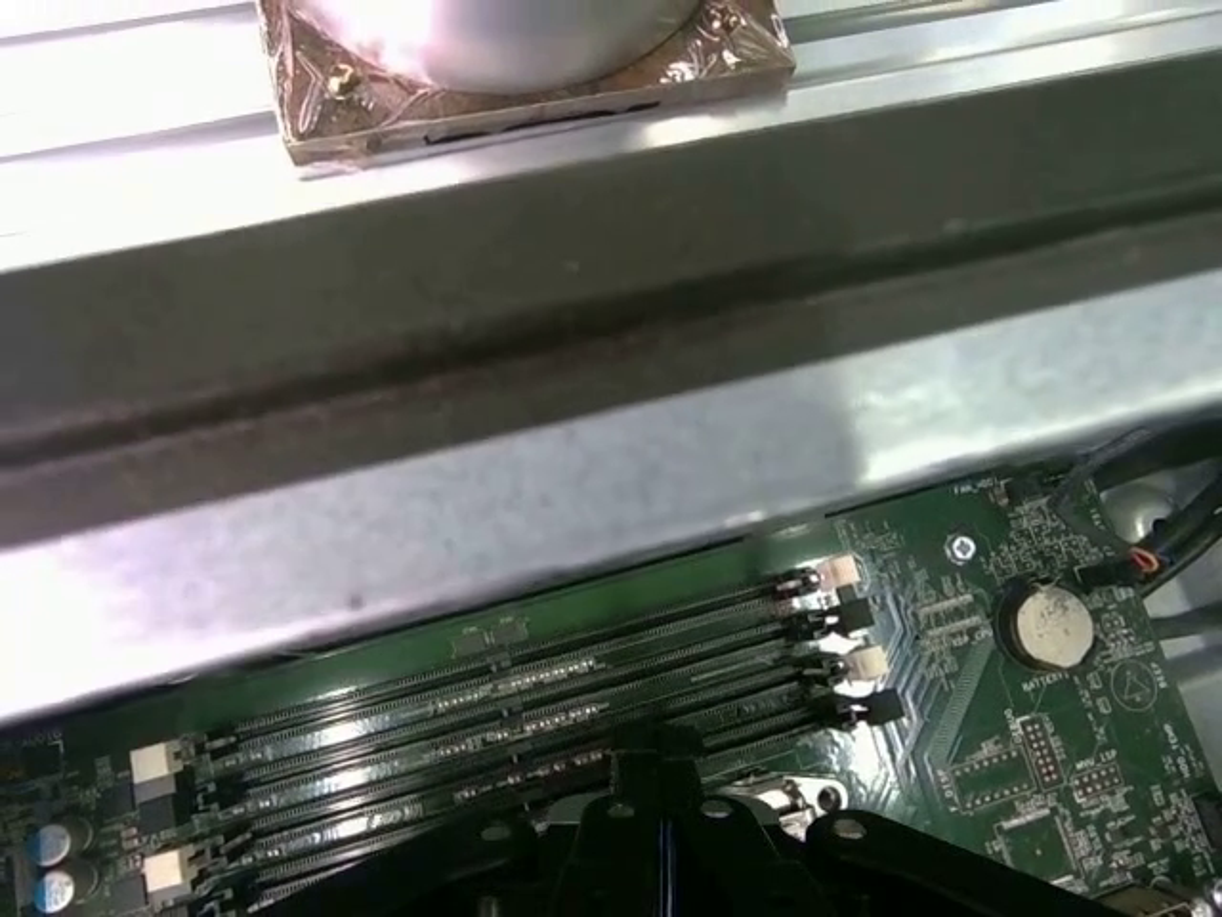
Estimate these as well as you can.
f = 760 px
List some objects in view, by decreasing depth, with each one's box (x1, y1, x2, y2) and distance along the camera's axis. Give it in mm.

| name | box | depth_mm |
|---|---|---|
| silver metal bar | [0, 0, 1222, 271] | 225 |
| black cable | [1094, 416, 1222, 491] | 223 |
| copper foil box | [258, 0, 794, 166] | 221 |
| black cable | [1151, 602, 1222, 640] | 212 |
| white round object | [294, 0, 699, 96] | 211 |
| black cable | [1138, 476, 1222, 565] | 208 |
| black cable | [1140, 512, 1222, 596] | 207 |
| black cable | [1048, 430, 1155, 558] | 199 |
| white round object | [1014, 586, 1096, 669] | 184 |
| green circuit board | [0, 476, 1216, 917] | 167 |
| white round object | [27, 823, 73, 867] | 153 |
| silver metal bar | [0, 271, 1222, 720] | 31 |

